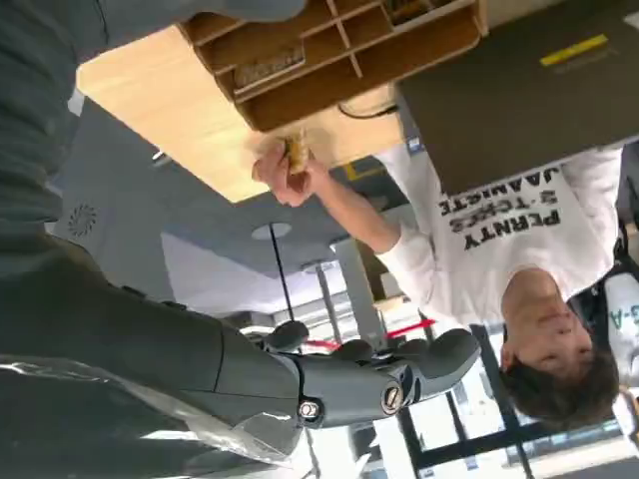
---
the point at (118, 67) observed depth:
44 centimetres
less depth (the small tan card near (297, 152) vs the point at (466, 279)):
The small tan card near (297, 152)
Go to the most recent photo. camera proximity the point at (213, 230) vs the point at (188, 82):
The point at (188, 82)
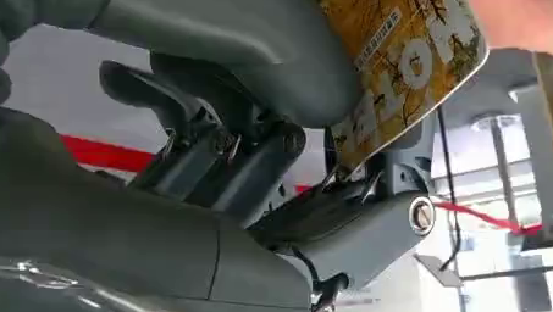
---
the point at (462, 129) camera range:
392 centimetres
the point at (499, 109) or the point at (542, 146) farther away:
The point at (499, 109)
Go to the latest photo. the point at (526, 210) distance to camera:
356 centimetres
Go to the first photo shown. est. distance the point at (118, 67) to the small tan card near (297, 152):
25 centimetres
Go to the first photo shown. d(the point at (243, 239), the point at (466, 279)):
236 centimetres
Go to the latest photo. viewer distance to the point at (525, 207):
357 centimetres
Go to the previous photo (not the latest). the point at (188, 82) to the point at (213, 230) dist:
238 centimetres
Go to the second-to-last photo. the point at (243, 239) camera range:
310 centimetres
